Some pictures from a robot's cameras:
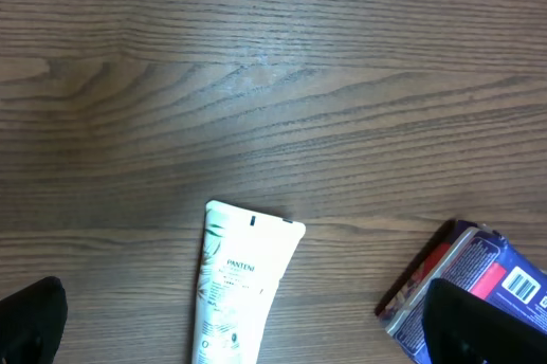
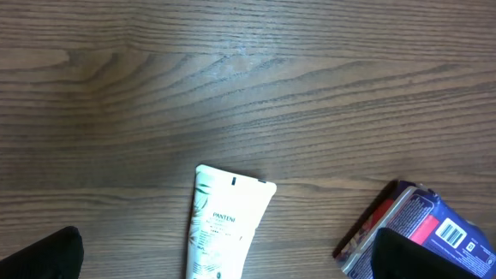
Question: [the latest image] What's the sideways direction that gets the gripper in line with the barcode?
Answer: Right

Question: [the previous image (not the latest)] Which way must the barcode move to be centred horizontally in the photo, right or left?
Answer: Left

